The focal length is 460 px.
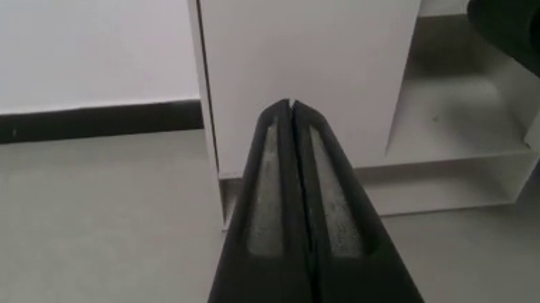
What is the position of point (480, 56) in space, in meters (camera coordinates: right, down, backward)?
(0.326, -0.147, -0.711)

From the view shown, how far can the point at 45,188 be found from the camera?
701 millimetres

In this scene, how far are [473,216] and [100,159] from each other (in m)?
0.598

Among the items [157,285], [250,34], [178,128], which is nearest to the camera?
[250,34]

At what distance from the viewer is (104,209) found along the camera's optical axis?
682mm

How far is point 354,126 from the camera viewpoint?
551 millimetres

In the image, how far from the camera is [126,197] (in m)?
0.697

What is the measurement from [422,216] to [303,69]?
354 mm

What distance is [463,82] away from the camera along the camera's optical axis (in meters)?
0.699

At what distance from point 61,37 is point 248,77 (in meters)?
0.344

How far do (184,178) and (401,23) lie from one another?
1.356ft

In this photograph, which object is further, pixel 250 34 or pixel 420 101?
pixel 420 101

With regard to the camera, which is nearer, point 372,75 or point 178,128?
point 372,75

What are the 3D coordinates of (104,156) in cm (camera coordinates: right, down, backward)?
(-27.4, 0.8, -74.3)

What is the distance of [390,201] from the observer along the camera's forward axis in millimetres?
713

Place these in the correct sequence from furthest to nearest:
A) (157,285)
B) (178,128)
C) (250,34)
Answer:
(178,128), (157,285), (250,34)

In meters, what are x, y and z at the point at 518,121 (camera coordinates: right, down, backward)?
(0.346, -0.042, -0.643)

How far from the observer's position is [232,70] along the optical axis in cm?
46.8

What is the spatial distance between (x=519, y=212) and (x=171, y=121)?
574mm

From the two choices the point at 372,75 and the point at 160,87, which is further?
the point at 160,87

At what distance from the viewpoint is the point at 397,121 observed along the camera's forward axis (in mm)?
645

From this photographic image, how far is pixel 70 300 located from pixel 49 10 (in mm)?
399

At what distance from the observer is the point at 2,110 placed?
0.711 meters
